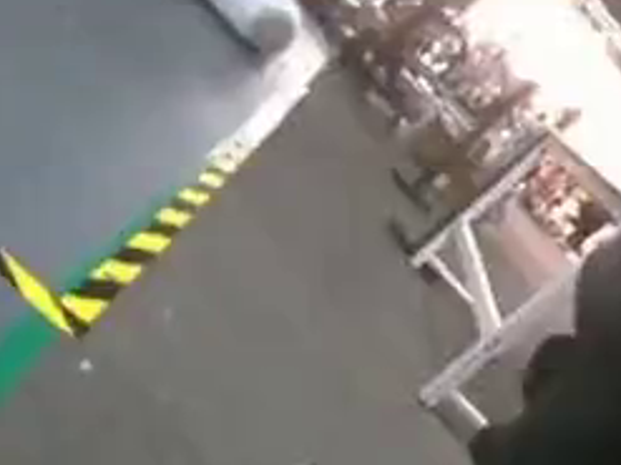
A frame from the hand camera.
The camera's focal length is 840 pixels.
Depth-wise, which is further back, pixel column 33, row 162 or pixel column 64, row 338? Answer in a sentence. My answer is pixel column 33, row 162.
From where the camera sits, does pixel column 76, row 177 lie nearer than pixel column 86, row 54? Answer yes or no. yes
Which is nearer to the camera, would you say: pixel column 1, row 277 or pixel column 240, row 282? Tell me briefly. Closer: pixel column 1, row 277
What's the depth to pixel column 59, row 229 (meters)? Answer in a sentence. Pixel column 59, row 229 sits about 1.49 m away.
